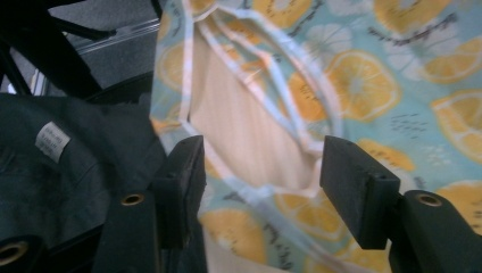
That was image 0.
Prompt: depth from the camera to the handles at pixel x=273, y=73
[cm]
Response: 18.8 cm.

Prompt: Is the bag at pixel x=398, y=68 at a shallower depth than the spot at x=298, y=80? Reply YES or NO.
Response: YES.

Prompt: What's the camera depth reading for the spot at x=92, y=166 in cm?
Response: 23.6 cm.

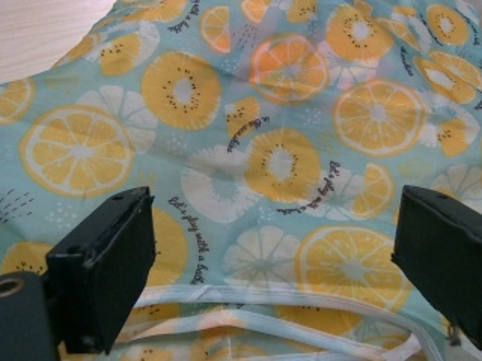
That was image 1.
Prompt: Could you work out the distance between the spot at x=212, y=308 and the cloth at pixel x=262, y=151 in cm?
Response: 10.3 cm.

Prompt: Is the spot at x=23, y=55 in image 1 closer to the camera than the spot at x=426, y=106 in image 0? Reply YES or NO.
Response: NO.

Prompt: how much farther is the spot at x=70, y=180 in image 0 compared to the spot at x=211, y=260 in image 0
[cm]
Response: 8.3 cm.

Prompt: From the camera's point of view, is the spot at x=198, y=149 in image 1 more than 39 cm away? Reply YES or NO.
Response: NO.

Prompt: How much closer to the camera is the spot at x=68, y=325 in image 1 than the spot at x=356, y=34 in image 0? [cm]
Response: 10.4 cm.

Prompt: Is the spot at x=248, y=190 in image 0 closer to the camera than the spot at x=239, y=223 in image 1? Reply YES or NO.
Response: YES.

